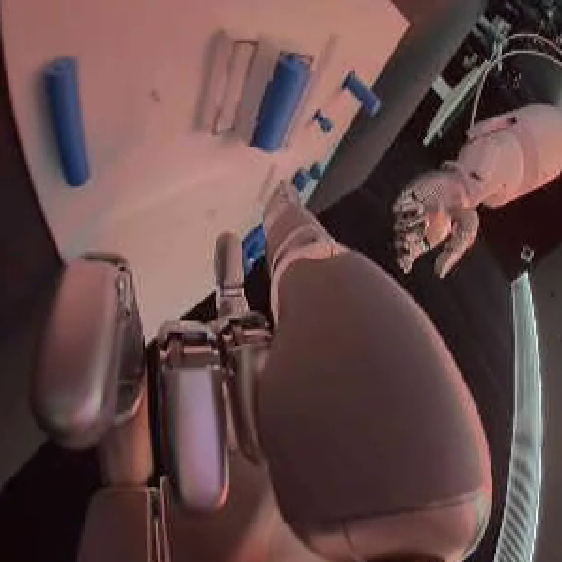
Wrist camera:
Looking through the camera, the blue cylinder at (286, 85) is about 14.9 cm away.
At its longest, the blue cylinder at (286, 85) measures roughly 6.1 cm.
